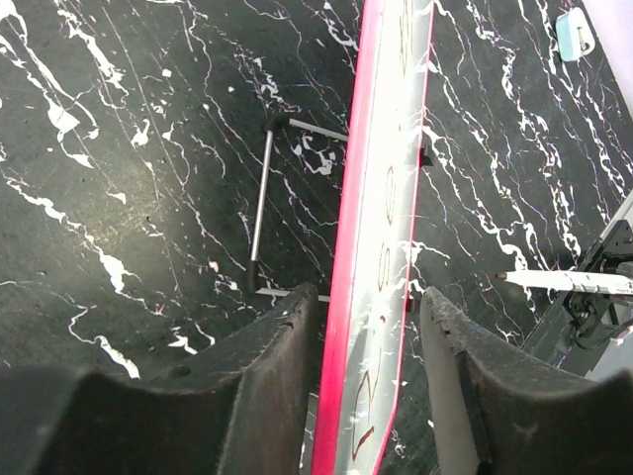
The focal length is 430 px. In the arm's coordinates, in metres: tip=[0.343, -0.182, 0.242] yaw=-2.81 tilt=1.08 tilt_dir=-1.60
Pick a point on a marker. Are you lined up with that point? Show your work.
Marker: pixel (566, 281)
Going straight down, the gripper lands at: (214, 285)
Error right in the image ≈ 0.125 m
Error up in the image ≈ 0.004 m
Image right, in the arm's axes = (cos(yaw), sin(yaw)) = (cos(-2.81), sin(-2.81)) = (-0.946, -0.326)
Image up, in the arm's axes = (-sin(yaw), cos(yaw)) = (0.326, -0.946)
Move = error right * image right + error up * image up = 0.125 * (-0.946, -0.326) + 0.004 * (0.326, -0.946) = (-0.117, -0.045) m
Target = tip + move = (0.343, -0.182) + (-0.117, -0.045) = (0.226, -0.227) m
Length of the move = sqrt((-0.117)^2 + (-0.045)^2) = 0.125 m
Lined up (within 0.02 m)? 0.125 >= 0.02, so no
